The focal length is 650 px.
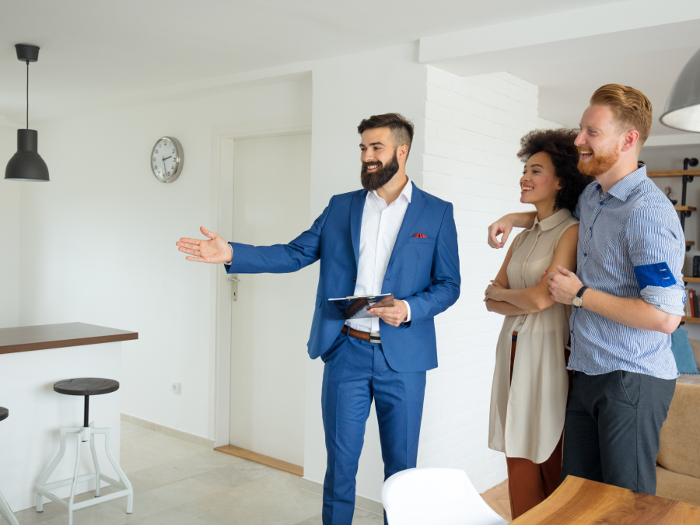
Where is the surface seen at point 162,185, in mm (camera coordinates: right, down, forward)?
(-1348, -555, 4596)

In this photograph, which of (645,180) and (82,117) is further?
(82,117)

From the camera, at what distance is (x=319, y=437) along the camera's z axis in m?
3.54

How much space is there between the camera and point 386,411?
241cm

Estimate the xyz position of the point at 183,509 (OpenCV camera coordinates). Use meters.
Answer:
(-0.86, 1.26, 3.26)

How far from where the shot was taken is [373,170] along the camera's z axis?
2.41 meters

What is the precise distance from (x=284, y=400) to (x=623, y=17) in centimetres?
279

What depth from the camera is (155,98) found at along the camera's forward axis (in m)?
4.48

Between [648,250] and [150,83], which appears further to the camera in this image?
[150,83]

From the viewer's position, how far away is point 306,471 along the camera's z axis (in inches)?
143

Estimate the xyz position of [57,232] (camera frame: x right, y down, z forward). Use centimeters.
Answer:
(-252, -26, 543)

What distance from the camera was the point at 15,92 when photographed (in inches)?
184

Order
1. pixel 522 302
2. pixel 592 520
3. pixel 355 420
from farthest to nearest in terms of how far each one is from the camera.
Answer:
1. pixel 355 420
2. pixel 522 302
3. pixel 592 520

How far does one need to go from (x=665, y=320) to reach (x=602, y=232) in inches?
11.8

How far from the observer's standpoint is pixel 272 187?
4147 millimetres

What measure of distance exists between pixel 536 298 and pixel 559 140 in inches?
21.2

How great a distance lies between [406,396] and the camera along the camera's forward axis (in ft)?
7.80

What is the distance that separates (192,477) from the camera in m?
3.74

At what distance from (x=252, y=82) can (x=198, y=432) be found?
237 centimetres

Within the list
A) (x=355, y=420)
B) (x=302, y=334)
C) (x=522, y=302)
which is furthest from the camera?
(x=302, y=334)

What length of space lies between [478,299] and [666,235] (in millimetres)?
2018

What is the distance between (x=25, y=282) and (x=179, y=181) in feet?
7.52

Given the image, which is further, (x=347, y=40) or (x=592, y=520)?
(x=347, y=40)
